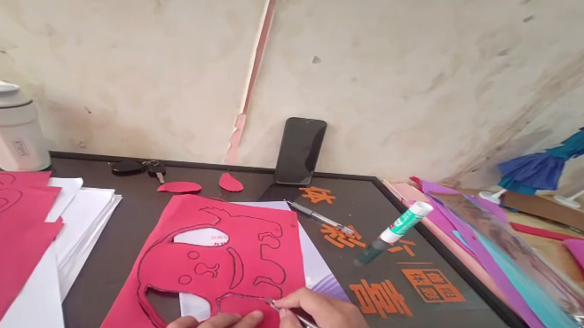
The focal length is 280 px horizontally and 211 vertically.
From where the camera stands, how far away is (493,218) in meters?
0.620

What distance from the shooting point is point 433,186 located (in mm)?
717

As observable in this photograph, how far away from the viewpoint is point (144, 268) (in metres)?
0.269

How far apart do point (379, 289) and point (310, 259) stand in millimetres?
101

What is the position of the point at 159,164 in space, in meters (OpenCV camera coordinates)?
(-0.247, -0.002, 0.501)

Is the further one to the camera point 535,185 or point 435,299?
point 535,185

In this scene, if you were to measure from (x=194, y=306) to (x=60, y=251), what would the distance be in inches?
7.18

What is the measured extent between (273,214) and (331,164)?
0.767ft

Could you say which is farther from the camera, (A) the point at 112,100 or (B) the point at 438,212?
(B) the point at 438,212

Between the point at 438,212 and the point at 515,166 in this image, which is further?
the point at 515,166

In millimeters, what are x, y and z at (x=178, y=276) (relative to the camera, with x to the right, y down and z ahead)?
(-128, 167, 273)

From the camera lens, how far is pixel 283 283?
307 millimetres

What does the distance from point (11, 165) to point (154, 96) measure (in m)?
0.262

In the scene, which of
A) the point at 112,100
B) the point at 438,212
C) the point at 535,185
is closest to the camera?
the point at 112,100

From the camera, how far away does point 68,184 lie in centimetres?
37.7

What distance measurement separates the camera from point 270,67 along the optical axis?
18.76 inches

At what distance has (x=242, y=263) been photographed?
321mm

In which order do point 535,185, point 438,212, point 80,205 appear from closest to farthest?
point 80,205 → point 438,212 → point 535,185

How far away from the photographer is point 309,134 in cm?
54.3

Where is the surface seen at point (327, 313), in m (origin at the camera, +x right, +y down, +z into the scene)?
(0.033, 0.169, 0.217)

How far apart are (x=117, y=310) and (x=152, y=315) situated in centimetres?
3.8

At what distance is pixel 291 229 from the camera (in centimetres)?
41.4

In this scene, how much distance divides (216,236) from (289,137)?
27.8 cm
